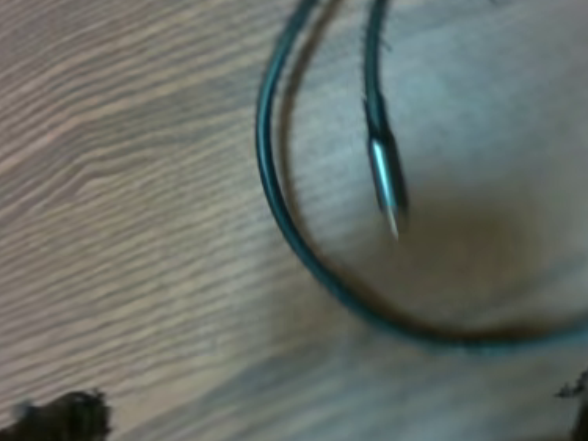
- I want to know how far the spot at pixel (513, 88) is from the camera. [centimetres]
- 15.1 cm
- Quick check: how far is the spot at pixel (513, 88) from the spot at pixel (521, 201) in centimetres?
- 3.5 cm
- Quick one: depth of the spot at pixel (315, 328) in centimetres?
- 17.3 cm
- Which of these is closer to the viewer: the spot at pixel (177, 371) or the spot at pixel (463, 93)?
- The spot at pixel (463, 93)
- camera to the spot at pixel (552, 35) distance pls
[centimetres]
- 14.7 cm
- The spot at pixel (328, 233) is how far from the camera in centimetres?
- 17.0 cm
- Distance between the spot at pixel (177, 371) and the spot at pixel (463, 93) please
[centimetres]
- 13.8 cm
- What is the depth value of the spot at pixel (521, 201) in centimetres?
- 15.2 cm
